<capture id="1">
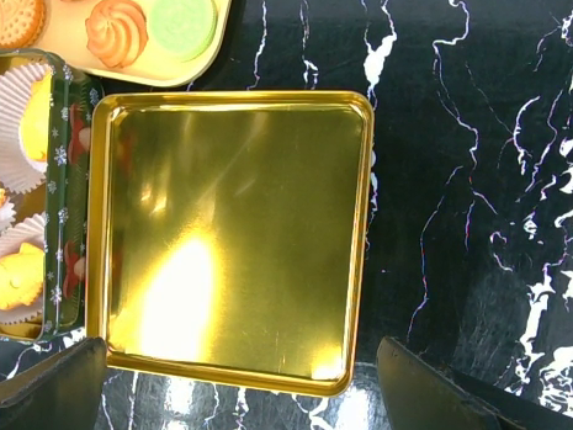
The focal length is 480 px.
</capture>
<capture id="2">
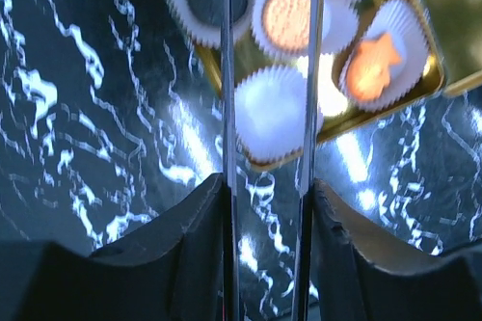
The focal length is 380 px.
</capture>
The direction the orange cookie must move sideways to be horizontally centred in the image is left.
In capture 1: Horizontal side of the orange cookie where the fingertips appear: right
